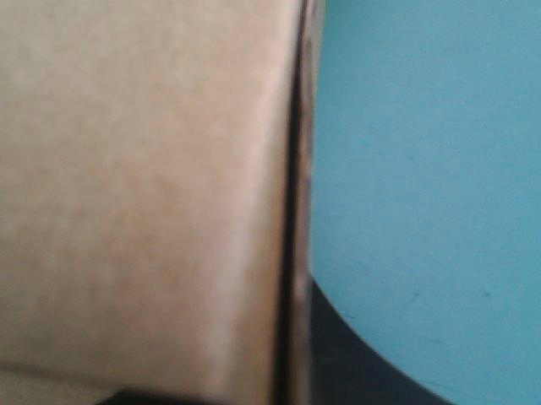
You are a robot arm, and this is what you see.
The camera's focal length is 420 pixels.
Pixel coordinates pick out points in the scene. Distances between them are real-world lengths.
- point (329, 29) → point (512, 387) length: 0.237 meters
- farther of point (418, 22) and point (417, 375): Point (418, 22)
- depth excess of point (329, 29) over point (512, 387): 0.066 meters
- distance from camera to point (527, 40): 0.271 meters
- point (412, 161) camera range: 0.255 meters
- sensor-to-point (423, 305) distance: 0.233 meters
